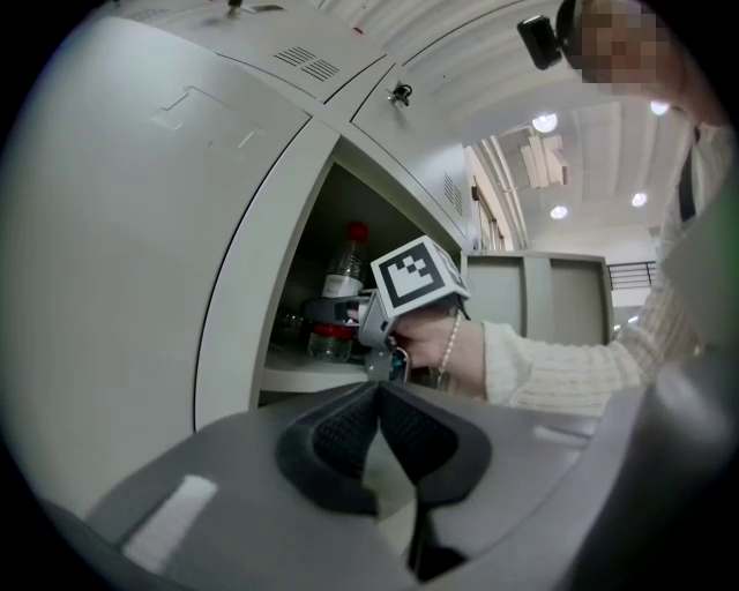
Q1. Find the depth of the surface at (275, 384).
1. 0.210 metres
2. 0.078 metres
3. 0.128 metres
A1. 3

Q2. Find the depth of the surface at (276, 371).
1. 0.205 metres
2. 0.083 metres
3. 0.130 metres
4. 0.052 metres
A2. 3

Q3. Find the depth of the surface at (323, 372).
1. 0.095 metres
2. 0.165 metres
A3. 2

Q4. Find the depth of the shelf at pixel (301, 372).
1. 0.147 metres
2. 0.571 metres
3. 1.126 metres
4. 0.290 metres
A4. 1

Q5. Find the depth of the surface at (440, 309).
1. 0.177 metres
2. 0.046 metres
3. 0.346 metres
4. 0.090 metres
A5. 1

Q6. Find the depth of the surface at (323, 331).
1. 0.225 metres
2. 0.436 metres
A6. 1

